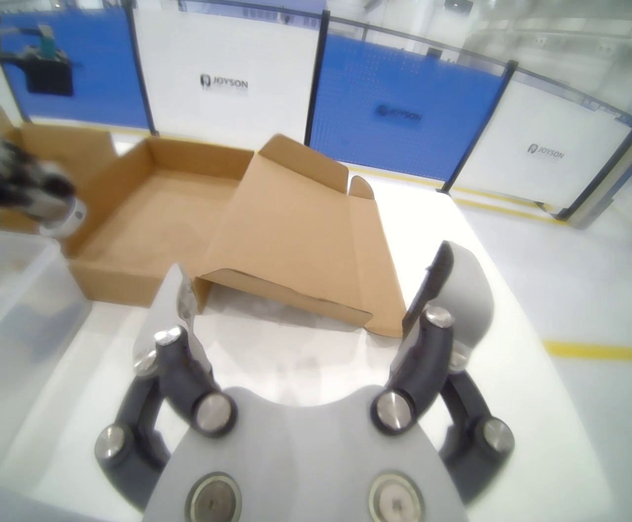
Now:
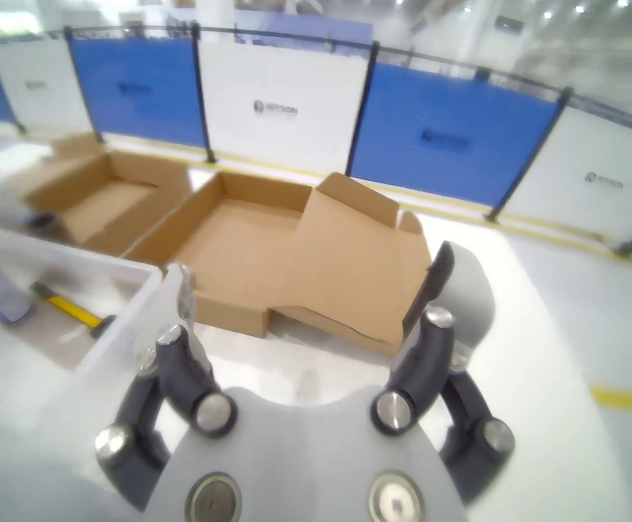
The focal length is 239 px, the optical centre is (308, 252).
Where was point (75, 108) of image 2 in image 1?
[0, 92]
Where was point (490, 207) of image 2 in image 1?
[442, 182]
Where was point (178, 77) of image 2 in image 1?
[113, 50]
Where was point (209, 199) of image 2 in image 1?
[135, 169]
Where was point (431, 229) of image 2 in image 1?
[383, 194]
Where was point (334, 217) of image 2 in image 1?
[279, 182]
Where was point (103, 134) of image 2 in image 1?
[32, 118]
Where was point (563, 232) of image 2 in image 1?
[510, 202]
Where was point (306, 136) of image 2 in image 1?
[261, 113]
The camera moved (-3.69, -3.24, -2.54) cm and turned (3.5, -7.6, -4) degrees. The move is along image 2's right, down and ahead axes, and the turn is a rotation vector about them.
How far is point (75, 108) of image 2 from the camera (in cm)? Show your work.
Match in image 1: (0, 92)
Lens distortion: too large to triangulate
Estimated depth ≈ 250.5 cm
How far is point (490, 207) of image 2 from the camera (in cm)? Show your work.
Match in image 1: (442, 182)
Lens distortion: too large to triangulate
Estimated depth ≈ 230.1 cm
